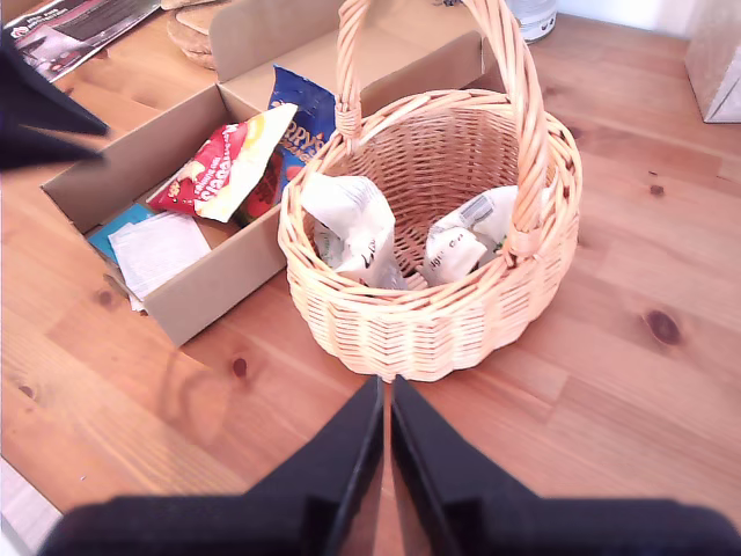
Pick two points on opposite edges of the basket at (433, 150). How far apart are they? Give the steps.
Physical size ≈ 19.7 cm
Opposite edges: (285, 190), (580, 190)
Size in pixels = 580 - 285 = 295 px
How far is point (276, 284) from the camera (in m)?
0.47
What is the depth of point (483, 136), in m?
0.41
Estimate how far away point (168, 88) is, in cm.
68.0
